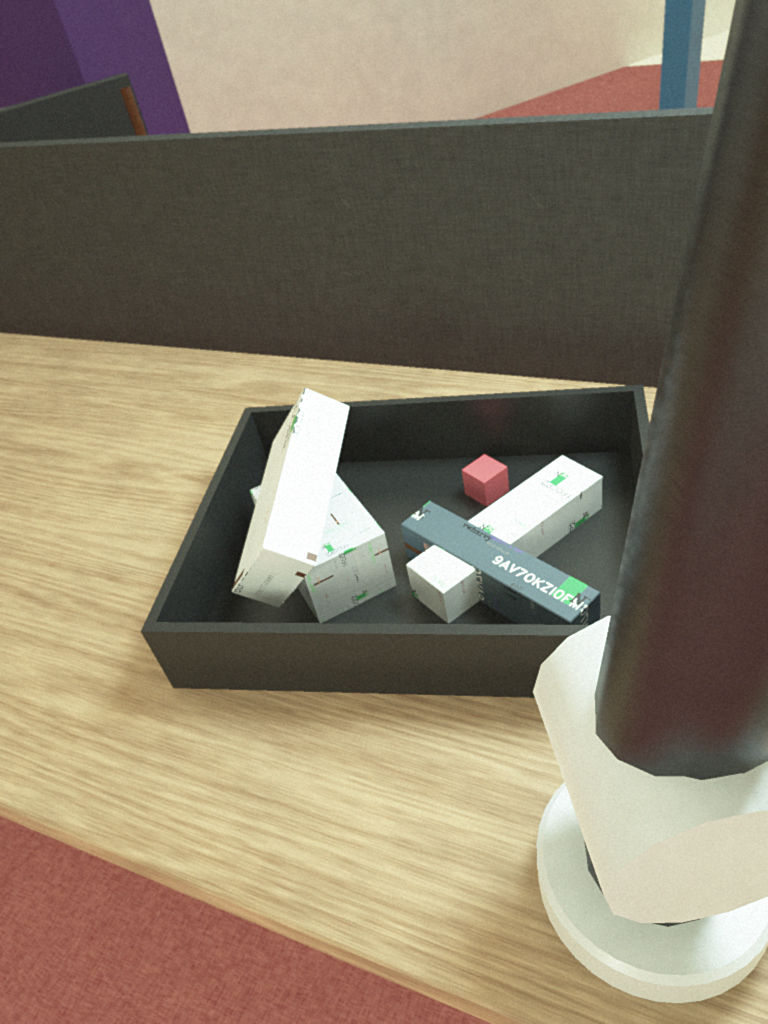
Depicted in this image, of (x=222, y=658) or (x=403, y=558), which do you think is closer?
(x=222, y=658)

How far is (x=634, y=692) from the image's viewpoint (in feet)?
1.07

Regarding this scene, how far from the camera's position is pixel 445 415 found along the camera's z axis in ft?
2.59

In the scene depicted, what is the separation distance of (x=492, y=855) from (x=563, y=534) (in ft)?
0.97

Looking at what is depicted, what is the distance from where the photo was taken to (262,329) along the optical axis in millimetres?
1149

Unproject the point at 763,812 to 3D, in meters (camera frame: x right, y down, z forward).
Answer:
(0.155, 0.123, 0.323)

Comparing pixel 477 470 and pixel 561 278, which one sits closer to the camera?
pixel 477 470

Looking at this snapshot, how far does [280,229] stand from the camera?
102.1 cm

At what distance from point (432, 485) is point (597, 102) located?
3.81m

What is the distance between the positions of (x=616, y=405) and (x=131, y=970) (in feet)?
3.63

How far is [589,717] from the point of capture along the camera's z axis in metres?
0.38

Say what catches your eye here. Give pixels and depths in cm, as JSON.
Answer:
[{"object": "cube", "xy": [485, 480], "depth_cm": 74.5}]

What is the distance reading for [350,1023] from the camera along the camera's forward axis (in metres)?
1.11

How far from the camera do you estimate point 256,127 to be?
356.9cm

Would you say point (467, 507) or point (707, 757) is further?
point (467, 507)

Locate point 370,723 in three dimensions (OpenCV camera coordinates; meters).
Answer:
(-0.010, 0.162, 0.607)

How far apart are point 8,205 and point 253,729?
96.1 cm

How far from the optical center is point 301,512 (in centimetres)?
62.8
